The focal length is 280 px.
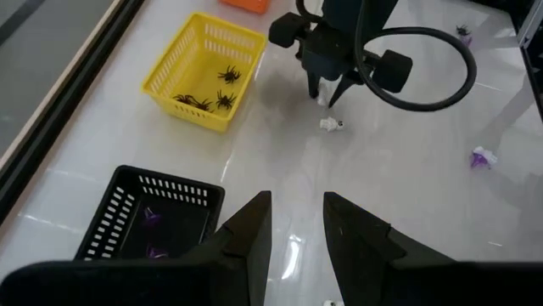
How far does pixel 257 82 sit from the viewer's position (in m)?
0.42

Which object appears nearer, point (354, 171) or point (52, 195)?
point (52, 195)

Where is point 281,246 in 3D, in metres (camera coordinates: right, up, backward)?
(0.009, -0.105, -0.322)

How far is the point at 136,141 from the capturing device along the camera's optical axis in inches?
13.63

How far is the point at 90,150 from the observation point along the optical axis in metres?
0.33

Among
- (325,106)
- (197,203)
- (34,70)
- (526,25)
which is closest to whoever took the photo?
(197,203)

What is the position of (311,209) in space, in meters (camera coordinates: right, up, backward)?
(0.048, -0.067, -0.346)

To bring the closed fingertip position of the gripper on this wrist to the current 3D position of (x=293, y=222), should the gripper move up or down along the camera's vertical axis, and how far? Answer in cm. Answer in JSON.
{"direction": "down", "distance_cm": 6.2}

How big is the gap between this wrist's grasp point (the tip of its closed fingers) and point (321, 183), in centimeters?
26.0

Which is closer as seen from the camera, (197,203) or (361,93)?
(197,203)

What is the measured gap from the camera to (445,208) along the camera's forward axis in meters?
0.38

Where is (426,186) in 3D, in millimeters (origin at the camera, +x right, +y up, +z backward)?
(216, -43, -387)

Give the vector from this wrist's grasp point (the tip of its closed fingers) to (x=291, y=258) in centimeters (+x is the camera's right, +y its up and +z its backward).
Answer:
(1.0, -10.0, -20.8)

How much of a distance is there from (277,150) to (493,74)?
1.505 ft

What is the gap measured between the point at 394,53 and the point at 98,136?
0.38 m

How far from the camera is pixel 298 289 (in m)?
0.30

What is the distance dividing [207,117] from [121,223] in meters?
0.15

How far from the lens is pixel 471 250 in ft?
1.18

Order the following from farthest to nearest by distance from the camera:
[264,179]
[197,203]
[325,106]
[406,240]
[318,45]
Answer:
[325,106]
[264,179]
[197,203]
[318,45]
[406,240]

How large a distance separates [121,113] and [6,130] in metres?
1.20

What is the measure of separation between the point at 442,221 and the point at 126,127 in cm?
43.6

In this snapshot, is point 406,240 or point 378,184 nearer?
point 406,240

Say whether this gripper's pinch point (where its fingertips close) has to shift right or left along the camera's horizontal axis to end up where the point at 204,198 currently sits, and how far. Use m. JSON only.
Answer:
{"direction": "left", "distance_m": 0.087}

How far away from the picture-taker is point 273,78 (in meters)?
0.42

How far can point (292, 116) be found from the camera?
0.40 metres

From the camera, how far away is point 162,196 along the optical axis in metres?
0.31

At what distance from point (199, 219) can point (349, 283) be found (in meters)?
0.26
